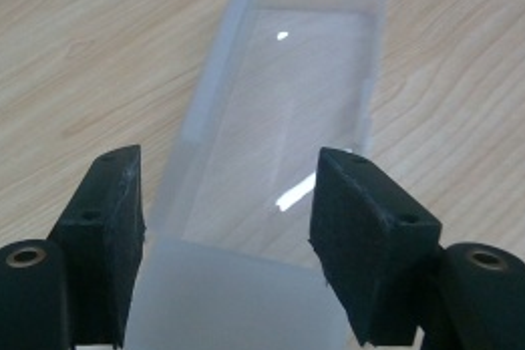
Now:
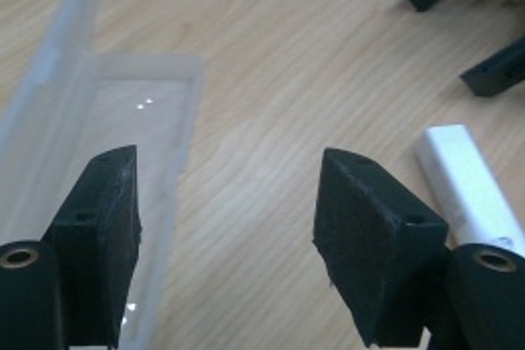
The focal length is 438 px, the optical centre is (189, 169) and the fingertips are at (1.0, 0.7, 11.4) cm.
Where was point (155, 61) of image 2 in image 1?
out of view
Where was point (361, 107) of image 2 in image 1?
out of view
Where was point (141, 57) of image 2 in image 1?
out of view
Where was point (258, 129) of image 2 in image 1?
[452, 69]
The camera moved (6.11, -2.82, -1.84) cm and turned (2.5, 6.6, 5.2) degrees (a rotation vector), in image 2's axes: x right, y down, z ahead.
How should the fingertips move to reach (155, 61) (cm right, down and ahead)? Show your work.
Match in image 1: out of view, so can't triangulate
Depth ≈ 28.0 cm
Right of the camera = (x - centre x) * depth / focal length = (155 - 189) * 28.0 / 438 = -2.2 cm
Down from the camera = (y - centre y) * depth / focal length = (61 - 169) * 28.0 / 438 = -6.9 cm
From the fingertips = (right, down, depth) - fingertips = (-2.2, -6.9, 28.0) - (1.0, 0.7, 11.4) = (-3.2, -7.6, 16.6) cm
Between the fingers? no
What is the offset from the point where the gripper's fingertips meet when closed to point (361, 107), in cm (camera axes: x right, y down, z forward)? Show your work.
Match in image 1: out of view, so can't triangulate
Depth ≈ 25.2 cm
Right of the camera = (x - centre x) * depth / focal length = (361 - 189) * 25.2 / 438 = 9.9 cm
Down from the camera = (y - centre y) * depth / focal length = (107 - 169) * 25.2 / 438 = -3.6 cm
From the fingertips = (right, down, depth) - fingertips = (9.9, -3.6, 25.2) - (1.0, 0.7, 11.4) = (8.9, -4.3, 13.8) cm
Between the fingers? no
